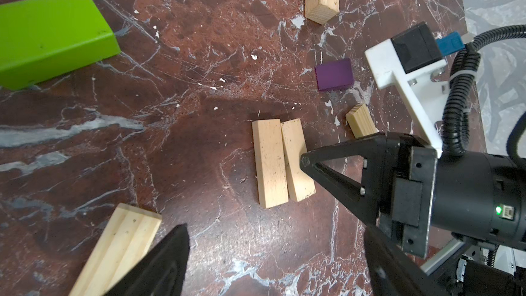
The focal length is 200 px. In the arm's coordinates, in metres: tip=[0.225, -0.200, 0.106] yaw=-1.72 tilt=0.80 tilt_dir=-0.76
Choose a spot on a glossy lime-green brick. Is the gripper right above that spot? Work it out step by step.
Glossy lime-green brick: pixel (50, 34)
Going straight down, the gripper lands at: (219, 201)
Gap right in the image ≈ -0.106 m
Gap up in the image ≈ 0.099 m
Image right, in the arm's axes = (cos(yaw), sin(yaw)) = (cos(-1.72), sin(-1.72)) = (-0.149, -0.989)
Image up, in the arm's axes = (-sin(yaw), cos(yaw)) = (0.989, -0.149)
Move = gap right * image right + gap up * image up = -0.106 * (-0.149, -0.989) + 0.099 * (0.989, -0.149) = (0.114, 0.090) m
New position = tip + move = (0.225, -0.200) + (0.114, 0.090) = (0.339, -0.110) m
Distance to move = sqrt(0.114^2 + 0.090^2) = 0.145 m
Lined up (within 0.02 m)? 0.145 >= 0.02, so no
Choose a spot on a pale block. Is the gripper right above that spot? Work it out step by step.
Pale block: pixel (301, 183)
Going straight down, the gripper lands at: (219, 201)
Gap right in the image ≈ 0.076 m
Gap up in the image ≈ 0.011 m
Image right, in the arm's axes = (cos(yaw), sin(yaw)) = (cos(-1.72), sin(-1.72)) = (-0.149, -0.989)
Image up, in the arm's axes = (-sin(yaw), cos(yaw)) = (0.989, -0.149)
Move = gap right * image right + gap up * image up = 0.076 * (-0.149, -0.989) + 0.011 * (0.989, -0.149) = (0.000, -0.077) m
New position = tip + move = (0.225, -0.200) + (0.000, -0.077) = (0.225, -0.277) m
Distance to move = sqrt(0.000^2 + (-0.077)^2) = 0.077 m
Lined up (within 0.02 m)? 0.077 >= 0.02, so no
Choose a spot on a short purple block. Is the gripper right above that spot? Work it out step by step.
Short purple block: pixel (335, 77)
Going straight down, the gripper lands at: (219, 201)
Gap right in the image ≈ 0.127 m
Gap up in the image ≈ 0.122 m
Image right, in the arm's axes = (cos(yaw), sin(yaw)) = (cos(-1.72), sin(-1.72)) = (-0.149, -0.989)
Image up, in the arm's axes = (-sin(yaw), cos(yaw)) = (0.989, -0.149)
Move = gap right * image right + gap up * image up = 0.127 * (-0.149, -0.989) + 0.122 * (0.989, -0.149) = (0.102, -0.144) m
New position = tip + move = (0.225, -0.200) + (0.102, -0.144) = (0.327, -0.344) m
Distance to move = sqrt(0.102^2 + (-0.144)^2) = 0.176 m
Lined up (within 0.02 m)? 0.176 >= 0.02, so no
